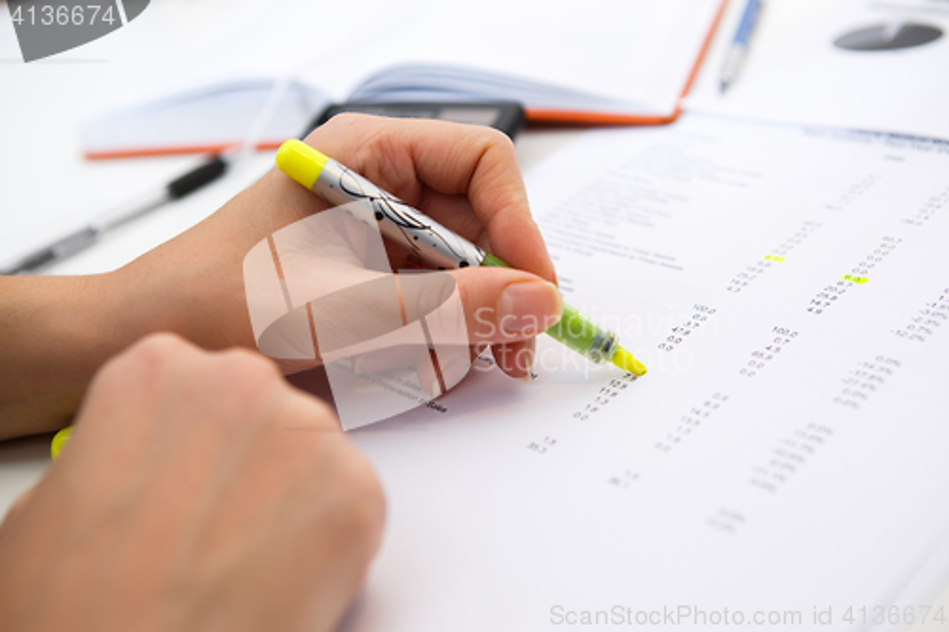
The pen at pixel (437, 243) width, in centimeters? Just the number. 1.1
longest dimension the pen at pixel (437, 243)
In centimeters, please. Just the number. 12.5
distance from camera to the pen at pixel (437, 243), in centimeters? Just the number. 29.8
